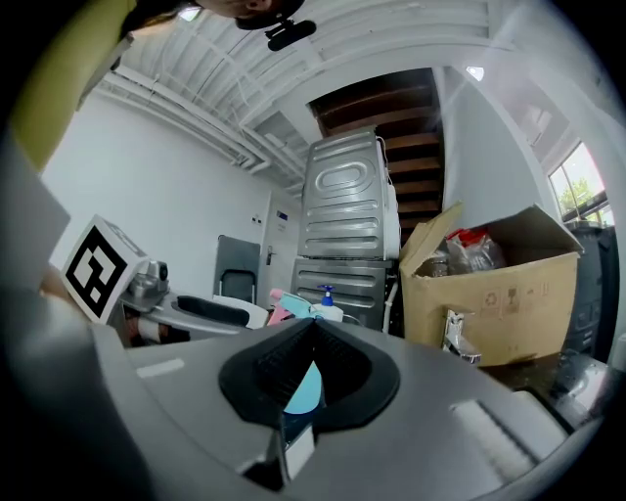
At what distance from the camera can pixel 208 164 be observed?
1.556 metres

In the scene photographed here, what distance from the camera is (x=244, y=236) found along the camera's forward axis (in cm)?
203.7

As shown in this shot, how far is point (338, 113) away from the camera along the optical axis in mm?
1193

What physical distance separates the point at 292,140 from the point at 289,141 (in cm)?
6.2

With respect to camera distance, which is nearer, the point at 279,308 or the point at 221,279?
the point at 279,308

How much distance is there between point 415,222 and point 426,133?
112.9 centimetres

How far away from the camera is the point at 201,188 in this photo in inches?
59.34

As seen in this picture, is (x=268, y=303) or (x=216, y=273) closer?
(x=216, y=273)

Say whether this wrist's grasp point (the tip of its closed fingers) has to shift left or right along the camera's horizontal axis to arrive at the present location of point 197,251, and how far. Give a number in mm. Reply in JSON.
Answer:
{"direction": "left", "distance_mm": 1407}

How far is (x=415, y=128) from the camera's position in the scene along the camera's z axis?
1077 millimetres

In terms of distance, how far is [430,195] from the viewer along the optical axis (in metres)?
1.508

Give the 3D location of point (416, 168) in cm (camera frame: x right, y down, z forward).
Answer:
(108.2, -85.3, 129.9)

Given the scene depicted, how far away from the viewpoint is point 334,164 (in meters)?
0.807

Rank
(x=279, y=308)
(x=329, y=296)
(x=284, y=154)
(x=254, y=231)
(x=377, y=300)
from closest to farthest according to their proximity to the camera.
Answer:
(x=279, y=308) < (x=329, y=296) < (x=377, y=300) < (x=284, y=154) < (x=254, y=231)

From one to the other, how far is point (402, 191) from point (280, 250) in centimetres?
211.5

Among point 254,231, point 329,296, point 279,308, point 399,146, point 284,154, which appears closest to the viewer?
point 279,308

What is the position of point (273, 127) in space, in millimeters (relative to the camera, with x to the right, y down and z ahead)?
(-553, -1576, 1583)

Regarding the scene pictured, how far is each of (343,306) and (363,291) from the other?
0.387 ft

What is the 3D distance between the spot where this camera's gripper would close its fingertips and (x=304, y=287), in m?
0.681

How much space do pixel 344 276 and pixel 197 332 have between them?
63.2 cm

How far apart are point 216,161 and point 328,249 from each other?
206.1 centimetres

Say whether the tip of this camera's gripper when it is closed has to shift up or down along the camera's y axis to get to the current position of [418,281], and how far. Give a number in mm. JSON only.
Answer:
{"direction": "down", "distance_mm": 31}

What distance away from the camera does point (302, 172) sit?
2.105 meters

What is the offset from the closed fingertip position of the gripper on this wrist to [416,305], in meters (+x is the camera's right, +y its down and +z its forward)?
(0.276, 0.102, 0.230)

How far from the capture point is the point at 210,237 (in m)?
1.636

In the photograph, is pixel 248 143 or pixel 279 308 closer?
pixel 279 308

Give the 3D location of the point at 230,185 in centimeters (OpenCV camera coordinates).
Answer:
(-120.7, -88.7, 183.5)
